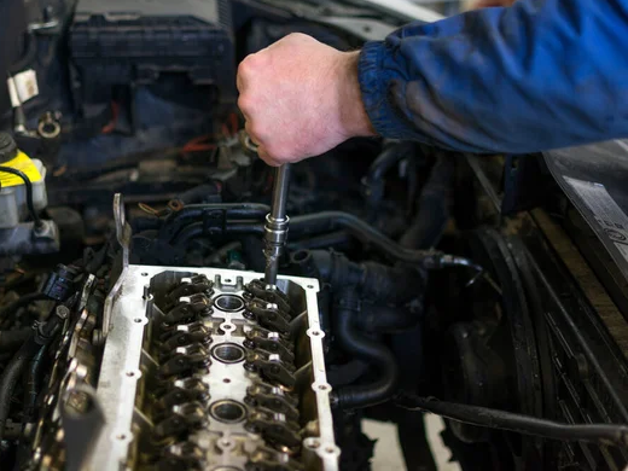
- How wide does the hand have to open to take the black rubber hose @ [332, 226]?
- It measures about 0.8 in.
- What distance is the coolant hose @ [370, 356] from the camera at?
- Close to 42.5 in.
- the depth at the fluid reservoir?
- 39.4 in.
